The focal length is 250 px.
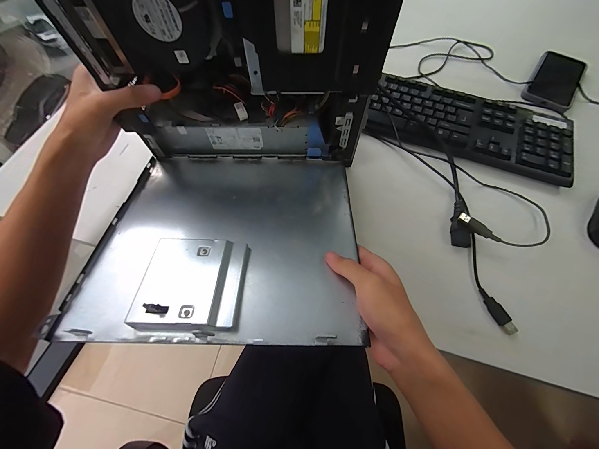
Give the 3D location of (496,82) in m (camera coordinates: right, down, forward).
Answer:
(0.387, -0.279, 0.497)

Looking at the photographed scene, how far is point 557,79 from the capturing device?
1.565 ft

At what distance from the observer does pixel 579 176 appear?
15.81 inches

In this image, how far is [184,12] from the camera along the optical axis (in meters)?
0.241

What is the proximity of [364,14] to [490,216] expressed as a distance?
309 mm

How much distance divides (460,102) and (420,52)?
0.183 meters

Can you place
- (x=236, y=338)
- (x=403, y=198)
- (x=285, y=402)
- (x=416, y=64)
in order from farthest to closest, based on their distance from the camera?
(x=416, y=64) → (x=285, y=402) → (x=403, y=198) → (x=236, y=338)

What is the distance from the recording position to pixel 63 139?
0.286 meters

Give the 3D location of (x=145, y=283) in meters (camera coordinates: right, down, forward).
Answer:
(-0.152, 0.058, 0.249)

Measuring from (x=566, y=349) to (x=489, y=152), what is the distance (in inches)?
20.31

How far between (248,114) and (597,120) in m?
0.627

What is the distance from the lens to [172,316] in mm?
231

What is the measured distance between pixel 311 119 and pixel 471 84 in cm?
37.8

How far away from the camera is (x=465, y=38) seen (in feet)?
1.853

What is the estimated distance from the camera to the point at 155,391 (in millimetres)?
932

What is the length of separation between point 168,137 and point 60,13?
15.8cm

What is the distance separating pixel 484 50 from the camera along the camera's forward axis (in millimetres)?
537

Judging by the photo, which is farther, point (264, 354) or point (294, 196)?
point (264, 354)

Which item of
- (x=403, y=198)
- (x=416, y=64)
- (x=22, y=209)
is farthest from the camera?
(x=416, y=64)

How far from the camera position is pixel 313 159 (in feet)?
1.307

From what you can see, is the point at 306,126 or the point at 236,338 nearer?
the point at 236,338

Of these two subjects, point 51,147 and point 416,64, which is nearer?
point 51,147

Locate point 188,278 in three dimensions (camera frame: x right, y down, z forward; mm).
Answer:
(-113, 55, 258)
